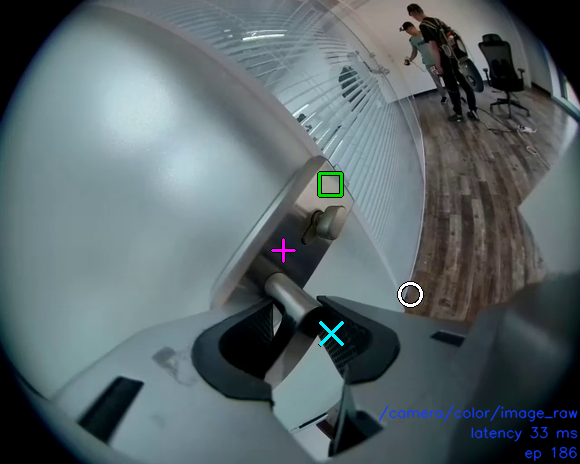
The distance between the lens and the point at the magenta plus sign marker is 8.9cm.
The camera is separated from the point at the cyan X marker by 6.0cm.
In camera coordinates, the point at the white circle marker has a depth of 64.9cm.
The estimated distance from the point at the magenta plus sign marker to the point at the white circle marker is 100.8cm.
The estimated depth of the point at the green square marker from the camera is 10.4cm.
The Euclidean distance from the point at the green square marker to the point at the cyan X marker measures 10.1cm.
